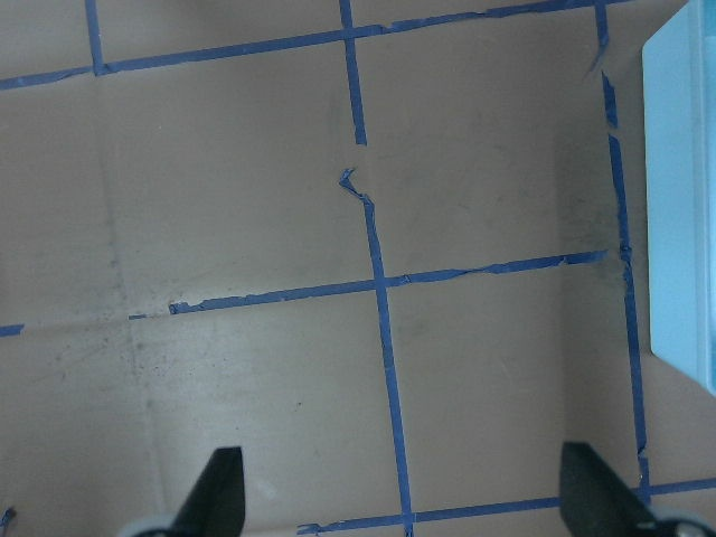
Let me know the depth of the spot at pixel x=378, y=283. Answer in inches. 20.0 inches
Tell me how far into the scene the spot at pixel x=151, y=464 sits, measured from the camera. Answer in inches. 20.8 inches
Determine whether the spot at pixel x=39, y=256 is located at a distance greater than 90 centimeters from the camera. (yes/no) no
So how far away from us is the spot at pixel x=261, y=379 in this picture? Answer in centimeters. 51.8 centimeters
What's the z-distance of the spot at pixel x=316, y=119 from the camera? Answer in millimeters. 497 millimeters
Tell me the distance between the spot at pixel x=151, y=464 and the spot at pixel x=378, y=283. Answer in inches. 11.7 inches
